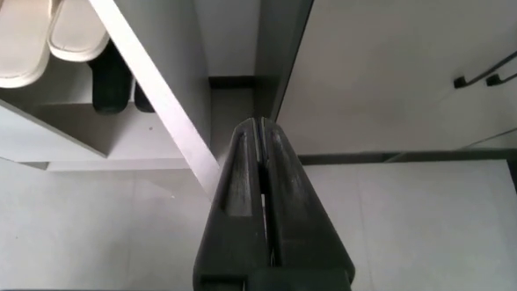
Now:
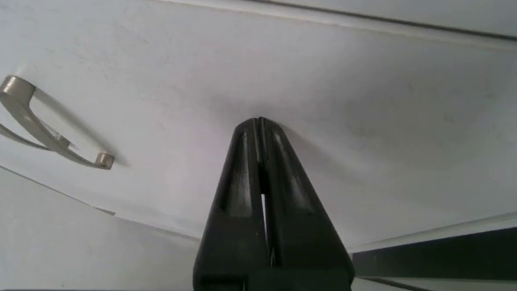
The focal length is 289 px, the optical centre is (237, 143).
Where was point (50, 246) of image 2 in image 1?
out of view
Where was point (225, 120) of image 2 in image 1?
out of view
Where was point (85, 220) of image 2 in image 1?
[21, 181]
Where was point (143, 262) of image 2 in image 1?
[82, 203]
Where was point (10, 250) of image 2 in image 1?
out of view
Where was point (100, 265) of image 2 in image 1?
[45, 214]
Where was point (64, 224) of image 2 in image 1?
[2, 189]
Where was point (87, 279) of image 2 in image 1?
[36, 228]
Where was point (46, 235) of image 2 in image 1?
out of view
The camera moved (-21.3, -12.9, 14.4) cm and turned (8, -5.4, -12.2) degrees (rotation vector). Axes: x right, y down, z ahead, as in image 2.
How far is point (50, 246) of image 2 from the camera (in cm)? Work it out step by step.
In image 1: out of view, so can't triangulate
Estimated depth ≈ 93.8 cm
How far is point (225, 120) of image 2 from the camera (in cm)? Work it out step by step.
In image 1: out of view, so can't triangulate
Estimated depth ≈ 18.1 cm
